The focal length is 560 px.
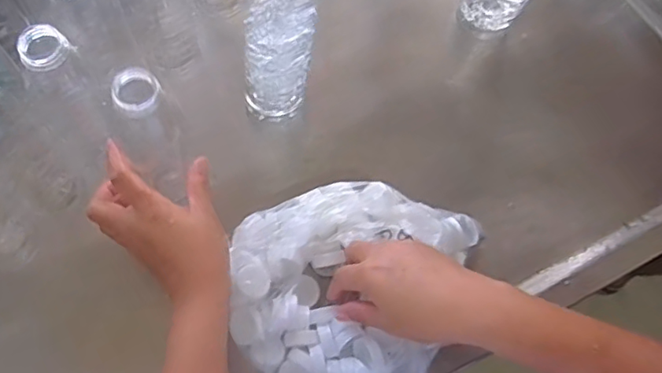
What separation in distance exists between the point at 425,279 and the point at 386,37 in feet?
1.206

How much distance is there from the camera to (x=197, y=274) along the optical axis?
418mm

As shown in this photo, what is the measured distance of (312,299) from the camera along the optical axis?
0.524m

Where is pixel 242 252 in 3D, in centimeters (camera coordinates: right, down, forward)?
(-8.2, 5.9, 50.3)

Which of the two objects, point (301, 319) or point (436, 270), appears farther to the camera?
point (301, 319)

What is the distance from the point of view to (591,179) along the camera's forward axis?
0.622 meters

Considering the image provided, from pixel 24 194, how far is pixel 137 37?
20.0 centimetres

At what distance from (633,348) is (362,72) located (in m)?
0.399

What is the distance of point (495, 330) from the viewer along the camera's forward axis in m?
0.402

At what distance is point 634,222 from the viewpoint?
0.585 meters

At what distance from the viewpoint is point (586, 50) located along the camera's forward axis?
682 millimetres

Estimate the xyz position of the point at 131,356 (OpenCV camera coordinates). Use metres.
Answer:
(-0.209, 0.177, 0.565)

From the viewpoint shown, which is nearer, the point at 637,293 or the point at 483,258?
the point at 483,258

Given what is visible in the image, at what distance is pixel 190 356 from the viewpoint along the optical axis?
1.283 ft

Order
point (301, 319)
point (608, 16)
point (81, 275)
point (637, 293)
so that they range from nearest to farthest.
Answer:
point (301, 319) < point (81, 275) < point (608, 16) < point (637, 293)

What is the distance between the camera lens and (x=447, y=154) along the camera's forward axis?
0.600 meters

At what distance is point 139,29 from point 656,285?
1.598 metres

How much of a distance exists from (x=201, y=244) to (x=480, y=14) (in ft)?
1.328

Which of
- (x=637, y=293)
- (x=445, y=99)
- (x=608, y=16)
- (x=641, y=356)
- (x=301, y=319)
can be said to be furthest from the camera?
(x=637, y=293)

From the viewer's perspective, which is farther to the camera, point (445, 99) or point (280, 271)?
point (445, 99)

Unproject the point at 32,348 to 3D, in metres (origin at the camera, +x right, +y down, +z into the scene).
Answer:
(-0.291, 0.158, 0.517)

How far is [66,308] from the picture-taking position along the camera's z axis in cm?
53.9

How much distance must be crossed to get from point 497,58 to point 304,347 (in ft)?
1.250
